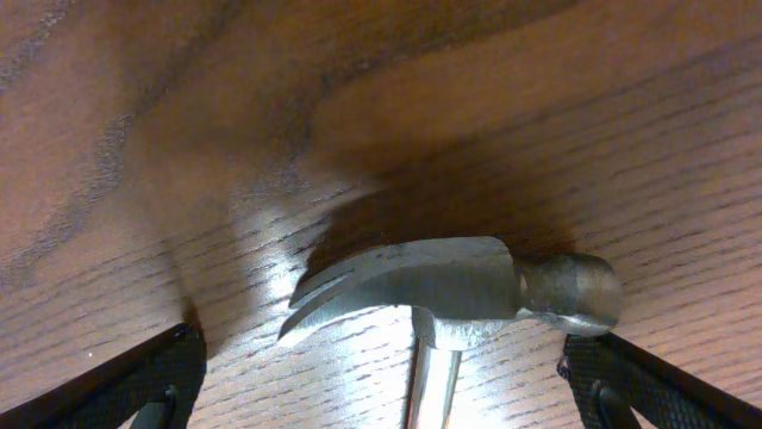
Operator: In the photo, does the hammer appear to the left of the hand?
1: Yes
2: No
Robot: 2
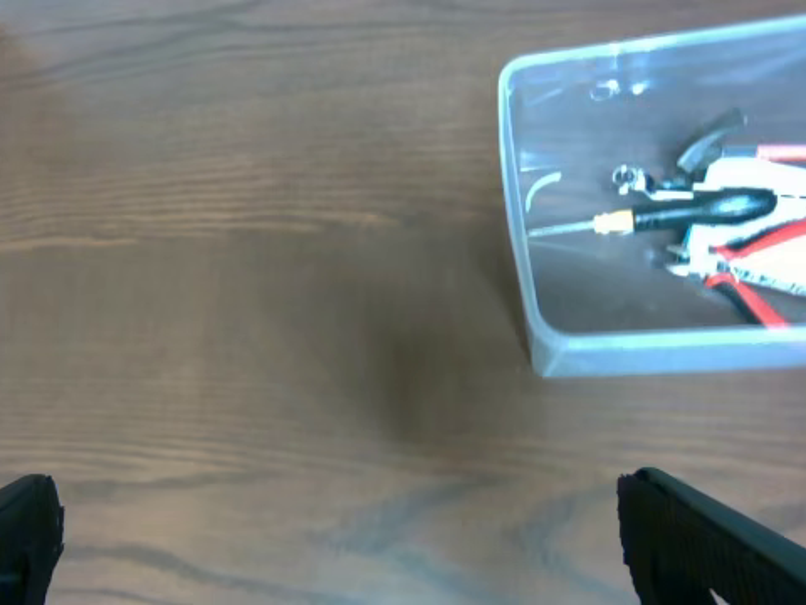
Operator: In the photo, does the screwdriver appear to the left of the hand?
1: Yes
2: No
Robot: 2
